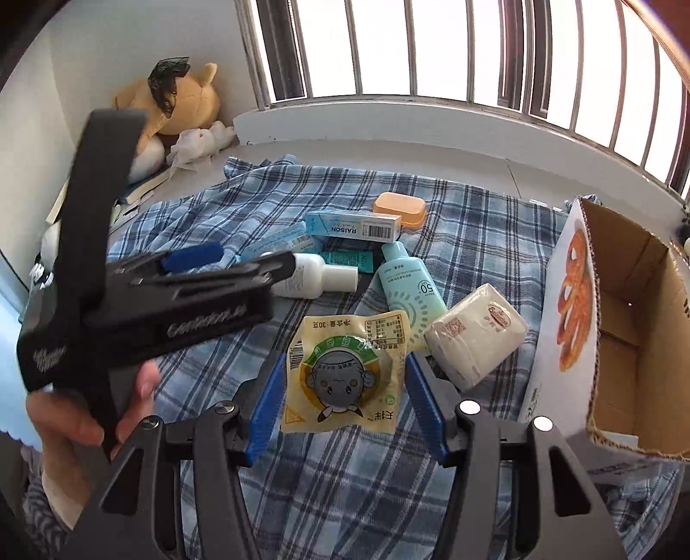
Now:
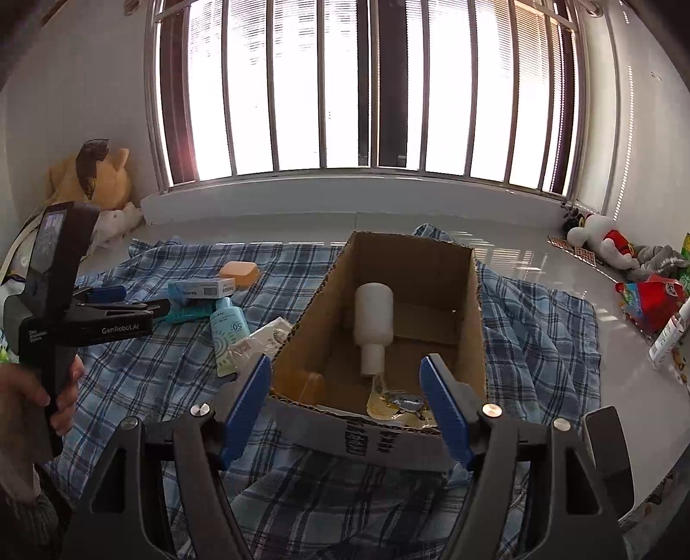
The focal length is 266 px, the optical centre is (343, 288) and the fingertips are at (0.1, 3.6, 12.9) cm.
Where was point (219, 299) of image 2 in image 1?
[389, 243]
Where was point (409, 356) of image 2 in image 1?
[608, 355]
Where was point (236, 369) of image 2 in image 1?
[434, 353]
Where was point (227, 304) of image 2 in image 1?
[402, 252]
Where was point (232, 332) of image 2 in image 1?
[420, 296]
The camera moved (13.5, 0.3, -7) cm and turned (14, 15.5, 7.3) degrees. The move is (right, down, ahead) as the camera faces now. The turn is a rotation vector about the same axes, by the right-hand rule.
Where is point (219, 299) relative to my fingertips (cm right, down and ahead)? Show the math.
Match in image 1: (389, 243)
Lens distortion: too large to triangulate
Depth ≈ 32.0 cm
Right of the camera ≈ -16.3 cm
Down from the camera ≈ 1.5 cm
From the fingertips = (right, down, depth) - fingertips = (-16.3, 1.5, 32.0) - (0.1, 3.6, 12.9) = (-16.4, -2.1, 19.1) cm
Between the fingers? no
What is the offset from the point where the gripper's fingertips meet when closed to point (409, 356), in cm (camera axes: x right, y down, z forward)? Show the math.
Match in image 1: (608, 355)
Lens distortion: too large to triangulate
Depth ≈ 25.7 cm
Right of the camera ≈ 6.6 cm
Down from the camera ≈ 6.9 cm
From the fingertips = (right, down, depth) - fingertips = (6.6, 6.9, 25.7) - (0.1, 3.6, 12.9) = (6.5, 3.3, 12.8) cm
Between the fingers? no
